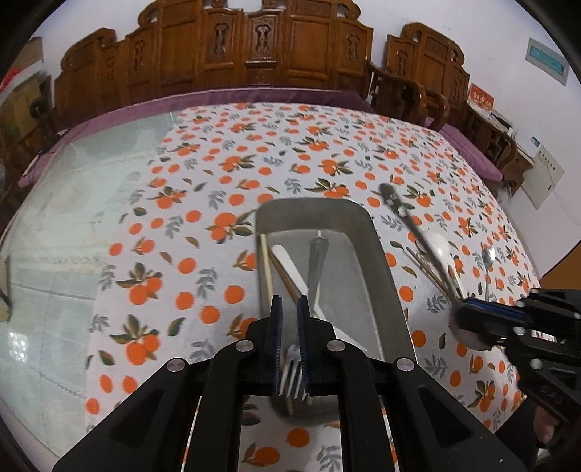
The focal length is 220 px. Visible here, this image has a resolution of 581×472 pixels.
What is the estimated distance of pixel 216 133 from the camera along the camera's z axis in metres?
0.404

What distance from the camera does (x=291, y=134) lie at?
0.417 metres

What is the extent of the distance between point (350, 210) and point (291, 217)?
68 mm

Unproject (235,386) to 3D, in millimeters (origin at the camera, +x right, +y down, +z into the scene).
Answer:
(-18, 44, 60)

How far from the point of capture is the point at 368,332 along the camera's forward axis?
21.0 cm

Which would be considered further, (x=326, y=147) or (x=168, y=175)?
(x=326, y=147)

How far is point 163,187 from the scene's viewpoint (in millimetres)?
302

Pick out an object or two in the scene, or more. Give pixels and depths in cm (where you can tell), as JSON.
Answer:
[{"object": "glass tabletop", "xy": [72, 224]}, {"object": "grey metal tray", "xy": [381, 261], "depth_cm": 20.9}, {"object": "cloth", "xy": [203, 218], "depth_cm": 27.5}]

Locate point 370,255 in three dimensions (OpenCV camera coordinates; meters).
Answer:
(0.087, 0.009, 0.232)

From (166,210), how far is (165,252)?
0.235 feet

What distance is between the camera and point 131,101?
84.0 cm

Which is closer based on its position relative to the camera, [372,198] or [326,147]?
[372,198]

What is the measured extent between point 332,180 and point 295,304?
0.212m

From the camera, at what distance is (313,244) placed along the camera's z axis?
254 mm

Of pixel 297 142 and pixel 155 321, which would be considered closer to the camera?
pixel 155 321

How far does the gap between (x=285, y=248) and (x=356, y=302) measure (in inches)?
3.92

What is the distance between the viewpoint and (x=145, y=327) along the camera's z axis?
0.187 m

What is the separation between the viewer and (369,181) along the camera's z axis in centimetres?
35.2
